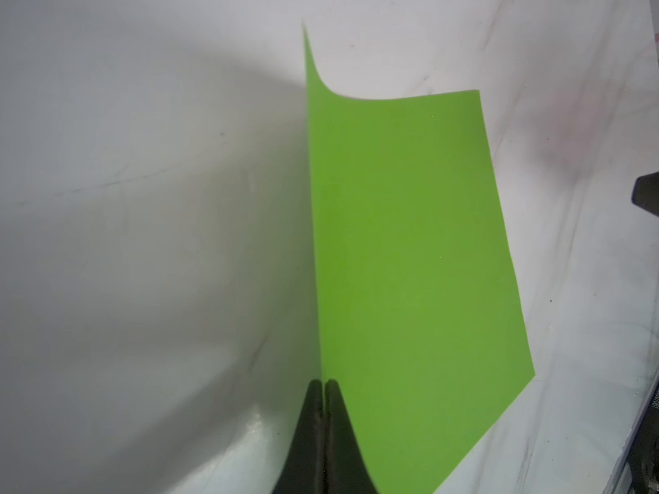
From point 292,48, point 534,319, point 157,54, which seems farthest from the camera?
point 534,319

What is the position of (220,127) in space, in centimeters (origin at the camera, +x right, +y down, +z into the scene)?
(-4.1, -4.2, 10.1)

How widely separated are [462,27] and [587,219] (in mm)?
212

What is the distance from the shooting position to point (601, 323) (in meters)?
0.279

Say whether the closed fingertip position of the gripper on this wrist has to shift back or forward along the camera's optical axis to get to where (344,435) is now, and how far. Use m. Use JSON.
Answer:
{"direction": "back", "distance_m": 0.025}

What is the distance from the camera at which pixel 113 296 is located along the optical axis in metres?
0.085

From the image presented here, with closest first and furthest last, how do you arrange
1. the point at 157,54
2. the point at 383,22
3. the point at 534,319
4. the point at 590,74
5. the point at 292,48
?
the point at 157,54 → the point at 292,48 → the point at 383,22 → the point at 534,319 → the point at 590,74

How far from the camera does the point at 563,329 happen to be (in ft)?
0.781

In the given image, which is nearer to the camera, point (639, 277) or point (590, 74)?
point (590, 74)

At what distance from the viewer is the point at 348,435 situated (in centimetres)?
7.1

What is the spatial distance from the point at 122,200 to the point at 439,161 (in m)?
0.155

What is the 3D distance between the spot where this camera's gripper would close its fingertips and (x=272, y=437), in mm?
33

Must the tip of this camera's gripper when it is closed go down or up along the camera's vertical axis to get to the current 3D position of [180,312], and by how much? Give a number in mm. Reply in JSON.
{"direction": "up", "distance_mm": 28}

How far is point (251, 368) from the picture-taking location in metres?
0.106

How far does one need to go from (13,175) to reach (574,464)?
38.6cm

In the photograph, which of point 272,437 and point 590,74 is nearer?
point 272,437

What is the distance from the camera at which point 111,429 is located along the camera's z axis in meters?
0.085

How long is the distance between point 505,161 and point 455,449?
180 millimetres

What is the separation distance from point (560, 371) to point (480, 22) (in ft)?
0.846

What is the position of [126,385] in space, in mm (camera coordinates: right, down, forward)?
(-64, 41, 87)

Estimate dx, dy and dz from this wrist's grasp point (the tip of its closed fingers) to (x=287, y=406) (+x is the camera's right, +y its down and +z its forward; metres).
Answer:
(-0.014, 0.012, 0.019)

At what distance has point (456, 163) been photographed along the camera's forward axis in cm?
17.1

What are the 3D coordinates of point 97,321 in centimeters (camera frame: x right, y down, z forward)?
(-7.1, 2.1, 8.3)

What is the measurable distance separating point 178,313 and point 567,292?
0.298 m

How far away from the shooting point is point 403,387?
0.145m

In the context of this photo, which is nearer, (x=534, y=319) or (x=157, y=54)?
(x=157, y=54)

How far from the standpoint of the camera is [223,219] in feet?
0.333
